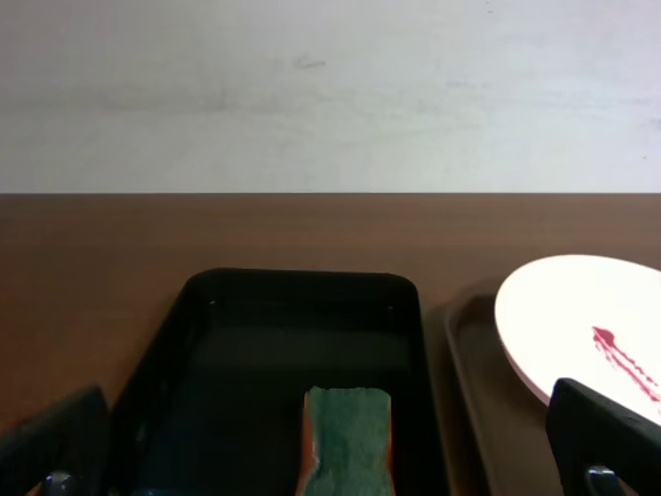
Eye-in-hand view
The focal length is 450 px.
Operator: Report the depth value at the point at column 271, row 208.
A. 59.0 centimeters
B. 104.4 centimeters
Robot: A.
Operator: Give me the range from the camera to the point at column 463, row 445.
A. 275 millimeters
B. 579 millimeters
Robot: A.
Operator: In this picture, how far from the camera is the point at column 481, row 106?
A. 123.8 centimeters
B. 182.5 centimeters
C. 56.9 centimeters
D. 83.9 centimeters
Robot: C.
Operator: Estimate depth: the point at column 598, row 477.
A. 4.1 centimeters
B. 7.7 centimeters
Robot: B.
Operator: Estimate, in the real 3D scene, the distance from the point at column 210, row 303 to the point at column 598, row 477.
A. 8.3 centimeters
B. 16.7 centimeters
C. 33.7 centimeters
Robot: C.
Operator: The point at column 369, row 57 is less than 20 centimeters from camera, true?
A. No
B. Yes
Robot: A.
